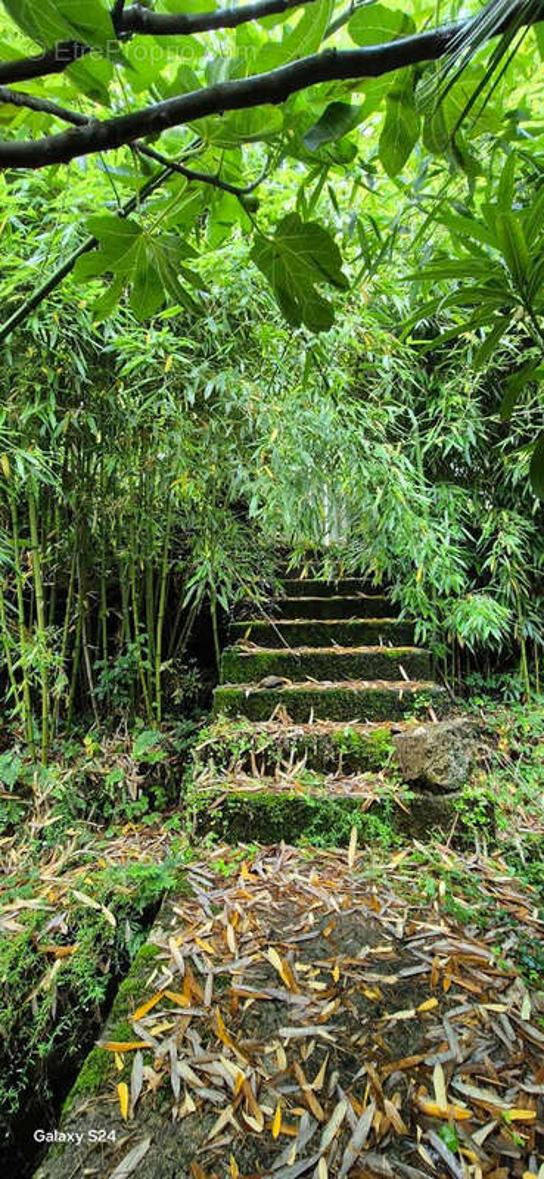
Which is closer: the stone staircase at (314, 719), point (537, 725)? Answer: Comparing the stone staircase at (314, 719) with point (537, 725), the nearer to the camera is the stone staircase at (314, 719).
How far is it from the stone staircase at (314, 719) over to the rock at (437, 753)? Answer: The actual distance between the stone staircase at (314, 719) and the rock at (437, 753) is close to 0.68 m.
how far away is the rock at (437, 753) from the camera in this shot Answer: From the lens, the rock at (437, 753) is about 3.01 m away.
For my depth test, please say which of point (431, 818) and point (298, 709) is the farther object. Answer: Of the two, point (431, 818) and point (298, 709), the farther is point (298, 709).
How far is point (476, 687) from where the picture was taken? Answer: Point (476, 687) is at a depth of 4.45 m.
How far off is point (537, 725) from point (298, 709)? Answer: The distance from point (298, 709) to point (537, 725) is 1.53 m.
